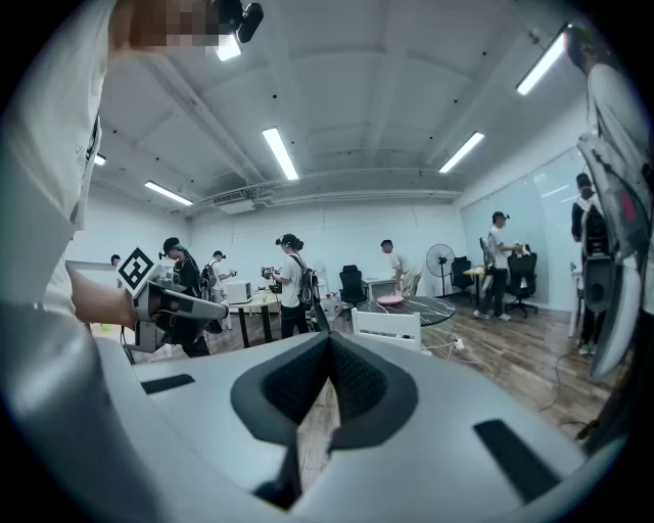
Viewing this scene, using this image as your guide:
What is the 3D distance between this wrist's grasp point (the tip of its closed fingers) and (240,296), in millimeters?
1978

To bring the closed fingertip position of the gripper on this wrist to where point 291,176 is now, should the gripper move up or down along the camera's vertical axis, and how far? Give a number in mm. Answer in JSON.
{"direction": "up", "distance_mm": 1566}

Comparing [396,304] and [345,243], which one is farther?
[345,243]

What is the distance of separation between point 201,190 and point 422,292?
6.38 m

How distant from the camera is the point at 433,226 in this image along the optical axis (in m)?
3.68

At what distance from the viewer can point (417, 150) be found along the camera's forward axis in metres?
2.99

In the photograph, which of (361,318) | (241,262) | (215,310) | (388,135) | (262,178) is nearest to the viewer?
(215,310)

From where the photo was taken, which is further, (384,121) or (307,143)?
(307,143)

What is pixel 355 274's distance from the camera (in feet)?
11.31

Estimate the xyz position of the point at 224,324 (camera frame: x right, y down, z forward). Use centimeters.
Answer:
(-212.7, 129.6, 262.8)

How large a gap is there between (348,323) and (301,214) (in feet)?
9.23

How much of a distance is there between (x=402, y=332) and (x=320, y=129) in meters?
3.36

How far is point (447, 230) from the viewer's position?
11.918 ft

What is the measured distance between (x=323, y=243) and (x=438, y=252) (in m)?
2.77

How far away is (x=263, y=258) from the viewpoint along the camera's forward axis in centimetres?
376.8

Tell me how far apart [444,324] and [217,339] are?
12.403 ft

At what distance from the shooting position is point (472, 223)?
300.6 cm

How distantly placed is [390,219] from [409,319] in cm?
360.5

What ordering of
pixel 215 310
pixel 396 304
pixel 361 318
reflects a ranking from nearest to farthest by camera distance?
pixel 215 310 → pixel 361 318 → pixel 396 304

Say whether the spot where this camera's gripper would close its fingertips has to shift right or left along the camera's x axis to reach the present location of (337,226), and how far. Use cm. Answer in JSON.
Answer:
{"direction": "right", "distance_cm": 19.4}

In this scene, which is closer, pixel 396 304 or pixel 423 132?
pixel 396 304

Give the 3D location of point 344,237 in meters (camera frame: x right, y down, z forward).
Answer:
(0.360, -0.550, 3.748)

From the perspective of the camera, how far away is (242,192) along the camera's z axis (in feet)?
10.17

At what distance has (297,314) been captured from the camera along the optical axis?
1636 mm

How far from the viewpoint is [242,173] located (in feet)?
9.39

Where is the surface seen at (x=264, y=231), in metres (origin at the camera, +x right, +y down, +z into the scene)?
(-1.727, -0.748, 3.835)

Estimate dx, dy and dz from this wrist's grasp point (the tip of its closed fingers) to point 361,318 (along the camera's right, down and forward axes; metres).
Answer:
(0.173, 0.260, 0.687)
